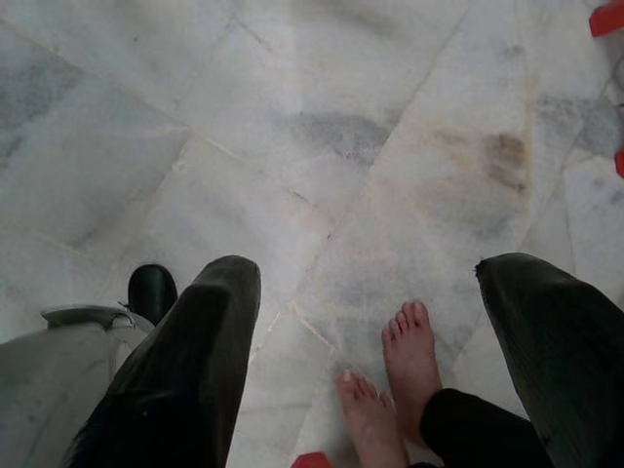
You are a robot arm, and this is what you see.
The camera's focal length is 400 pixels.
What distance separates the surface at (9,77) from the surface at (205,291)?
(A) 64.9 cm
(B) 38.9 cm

A

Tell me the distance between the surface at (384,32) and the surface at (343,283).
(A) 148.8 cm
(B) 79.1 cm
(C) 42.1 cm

C

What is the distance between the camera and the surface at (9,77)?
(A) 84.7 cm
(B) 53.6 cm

B

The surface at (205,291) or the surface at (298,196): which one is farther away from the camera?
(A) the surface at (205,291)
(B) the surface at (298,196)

B

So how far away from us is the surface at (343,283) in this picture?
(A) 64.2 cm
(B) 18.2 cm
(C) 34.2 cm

A

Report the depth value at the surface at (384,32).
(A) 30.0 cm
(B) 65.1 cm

B

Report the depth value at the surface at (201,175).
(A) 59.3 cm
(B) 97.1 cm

A

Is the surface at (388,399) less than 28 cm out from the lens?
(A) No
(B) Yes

A

